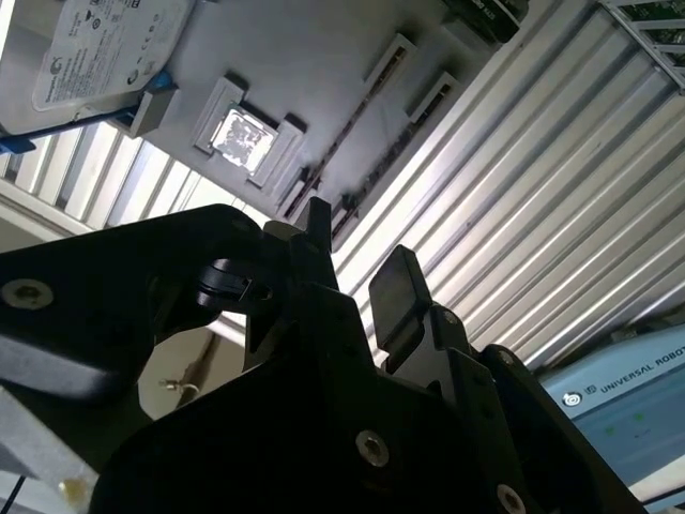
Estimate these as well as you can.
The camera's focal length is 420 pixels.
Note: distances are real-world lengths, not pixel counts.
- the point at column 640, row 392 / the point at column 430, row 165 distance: 274 millimetres
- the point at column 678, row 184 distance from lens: 312 millimetres
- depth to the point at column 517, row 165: 309 millimetres
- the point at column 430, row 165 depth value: 312 millimetres
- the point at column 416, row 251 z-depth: 346 millimetres
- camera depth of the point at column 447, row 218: 332 millimetres
